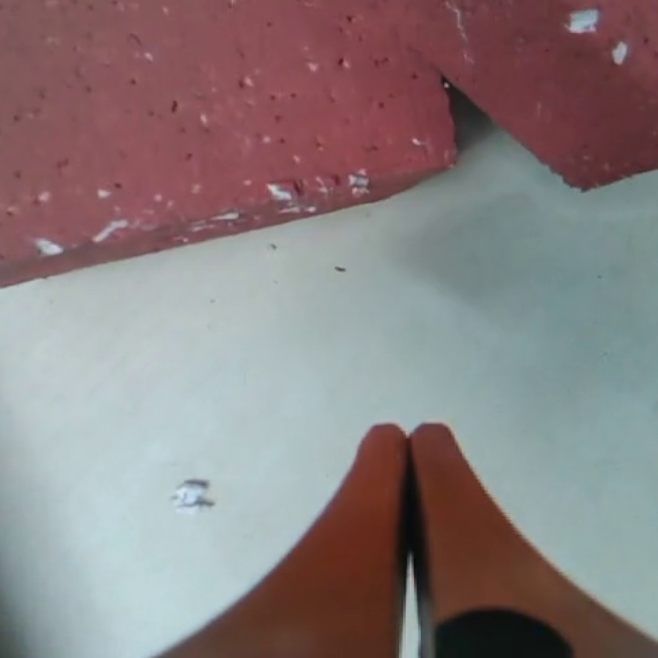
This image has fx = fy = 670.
The forward offset of the brick located at (221, 150) from the gripper's fingertips along the approach axis is 6.1 cm.
The left-right offset of the brick located at (221, 150) with respect to the end effector is 4.4 cm to the left.
The gripper's vertical error to the brick located at (221, 150), expressed in its own frame, is 4.9 cm up.
